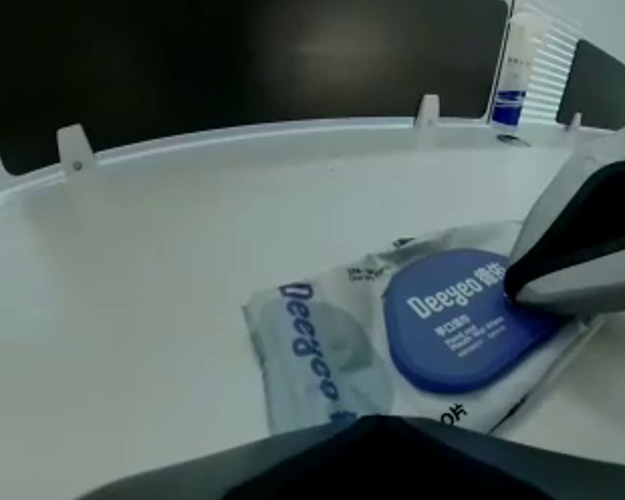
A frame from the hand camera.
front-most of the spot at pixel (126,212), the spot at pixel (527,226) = spot at pixel (527,226)
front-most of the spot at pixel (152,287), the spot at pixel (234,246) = spot at pixel (152,287)
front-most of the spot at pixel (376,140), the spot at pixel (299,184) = spot at pixel (299,184)
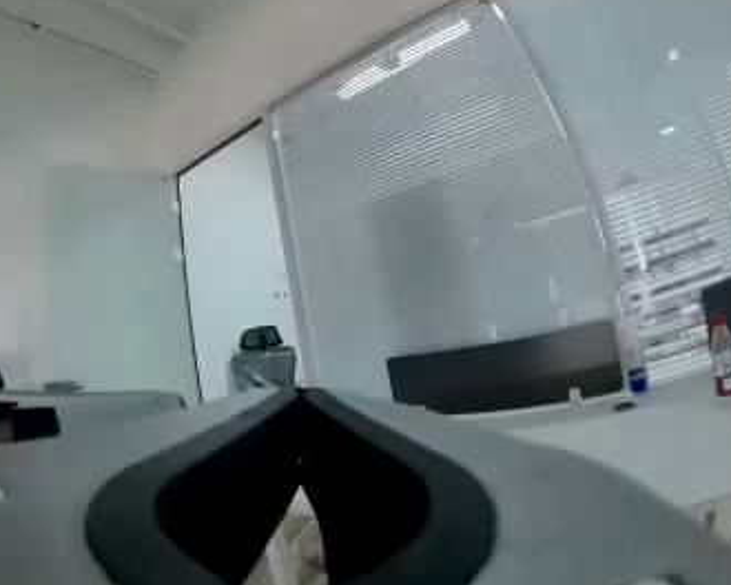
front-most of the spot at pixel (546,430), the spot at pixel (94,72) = spot at pixel (546,430)
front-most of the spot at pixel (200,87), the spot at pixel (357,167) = spot at pixel (357,167)
